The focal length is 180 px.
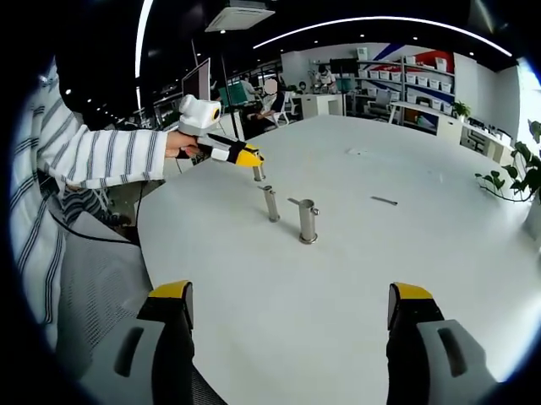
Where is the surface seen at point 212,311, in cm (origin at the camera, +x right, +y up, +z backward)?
(-8.7, -13.2, -18.5)

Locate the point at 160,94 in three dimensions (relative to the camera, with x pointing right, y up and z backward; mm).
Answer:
(-3593, 3343, -3588)

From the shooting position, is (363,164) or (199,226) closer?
(199,226)

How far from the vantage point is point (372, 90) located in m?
3.99

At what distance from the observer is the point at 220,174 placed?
50.6 centimetres

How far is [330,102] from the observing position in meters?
3.39

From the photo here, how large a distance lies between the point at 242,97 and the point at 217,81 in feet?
1.54

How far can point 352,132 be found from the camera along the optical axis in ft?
2.25

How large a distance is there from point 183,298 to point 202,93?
851 millimetres

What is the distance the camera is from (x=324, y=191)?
35.9 centimetres

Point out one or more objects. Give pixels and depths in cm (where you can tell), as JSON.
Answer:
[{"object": "striped sleeve", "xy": [101, 156]}, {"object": "pins", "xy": [306, 221], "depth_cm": 23.7}]

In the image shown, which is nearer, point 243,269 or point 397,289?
point 397,289

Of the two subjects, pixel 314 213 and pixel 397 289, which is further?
pixel 314 213

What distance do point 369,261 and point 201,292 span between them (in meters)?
0.23

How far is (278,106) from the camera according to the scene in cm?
243.0

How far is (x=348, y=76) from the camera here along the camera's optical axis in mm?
3842

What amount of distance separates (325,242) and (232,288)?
146 mm

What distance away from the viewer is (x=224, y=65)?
144.2 cm
